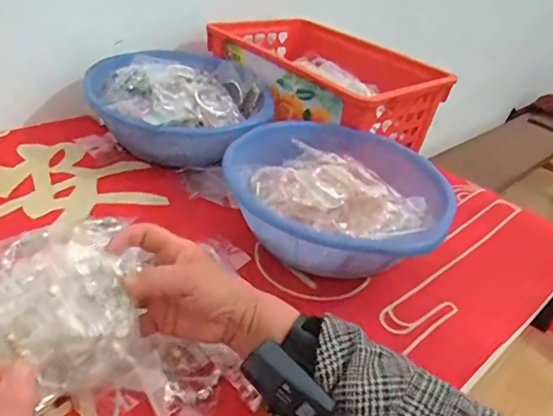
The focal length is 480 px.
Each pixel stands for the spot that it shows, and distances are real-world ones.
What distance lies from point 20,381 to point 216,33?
24.91 inches

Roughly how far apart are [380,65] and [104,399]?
69.6 centimetres

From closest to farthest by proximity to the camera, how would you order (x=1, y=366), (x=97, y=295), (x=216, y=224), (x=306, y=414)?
(x=1, y=366) → (x=306, y=414) → (x=97, y=295) → (x=216, y=224)

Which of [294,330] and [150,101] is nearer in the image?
[294,330]

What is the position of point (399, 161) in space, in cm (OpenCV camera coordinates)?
(15.7, -6.0, 61.1)

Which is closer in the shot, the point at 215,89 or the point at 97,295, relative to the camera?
the point at 97,295

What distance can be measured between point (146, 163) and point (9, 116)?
325 mm

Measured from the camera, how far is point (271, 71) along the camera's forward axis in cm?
75.0

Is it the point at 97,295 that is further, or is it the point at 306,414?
the point at 97,295

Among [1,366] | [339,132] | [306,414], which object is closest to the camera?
[1,366]

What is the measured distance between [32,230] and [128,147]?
18.7cm

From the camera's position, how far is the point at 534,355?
1.667 m

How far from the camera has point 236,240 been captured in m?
0.565

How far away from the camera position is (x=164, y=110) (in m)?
0.609

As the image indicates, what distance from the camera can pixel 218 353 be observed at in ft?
1.406

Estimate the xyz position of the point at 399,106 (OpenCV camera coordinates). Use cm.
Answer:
(18.8, -15.5, 72.7)

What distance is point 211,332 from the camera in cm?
39.1

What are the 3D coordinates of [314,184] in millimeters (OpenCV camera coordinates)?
(42, -26, 528)

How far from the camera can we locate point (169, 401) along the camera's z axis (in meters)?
0.382

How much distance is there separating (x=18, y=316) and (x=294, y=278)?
27.0 centimetres

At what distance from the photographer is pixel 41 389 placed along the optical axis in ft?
1.194

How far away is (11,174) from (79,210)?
0.409 feet

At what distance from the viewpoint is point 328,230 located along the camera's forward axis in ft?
1.668
